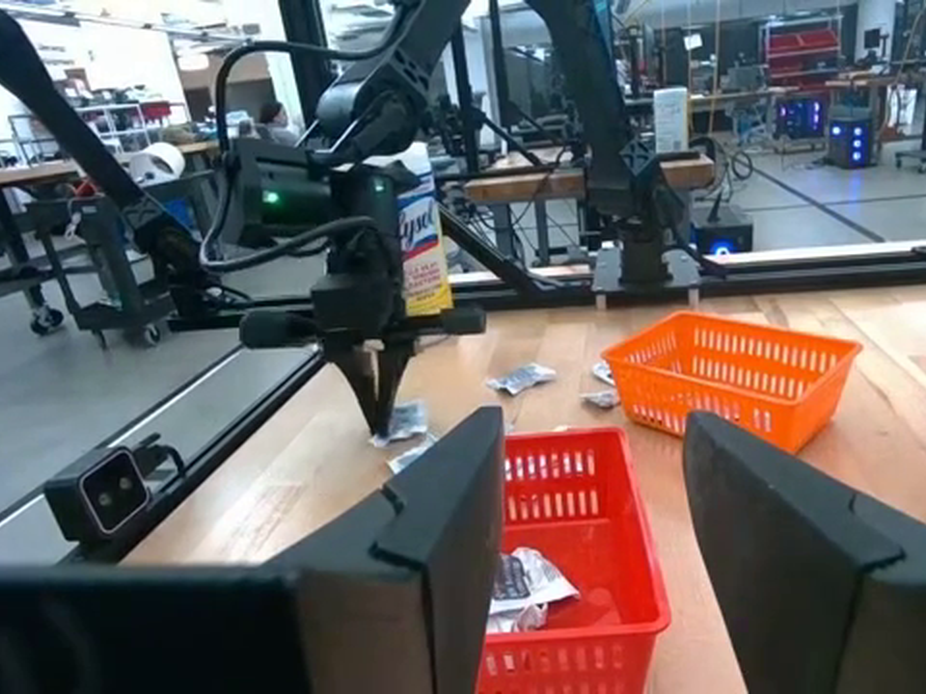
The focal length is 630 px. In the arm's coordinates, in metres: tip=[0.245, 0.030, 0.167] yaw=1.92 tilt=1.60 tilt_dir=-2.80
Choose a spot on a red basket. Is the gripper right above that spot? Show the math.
Red basket: at (573, 507)
Spot straight below the gripper: below the picture
Gap right in the picture ~ -0.003 m
Gap up in the picture ~ 0.247 m
Picture right, in the arm's axes = (cos(yaw), sin(yaw)) = (cos(1.92), sin(1.92)) = (-0.342, 0.940)
Picture up, in the arm's axes = (-sin(yaw), cos(yaw)) = (-0.940, -0.342)
Move = gap right * picture right + gap up * picture up = -0.003 * (-0.342, 0.940) + 0.247 * (-0.940, -0.342) = (-0.231, -0.087) m
Goal = tip + move = (0.245, 0.030) + (-0.231, -0.087) = (0.014, -0.057) m
Distance to move = sqrt((-0.231)**2 + (-0.087)**2) = 0.247 m
Lined up (within 0.02 m)? 0.247 >= 0.02, so no
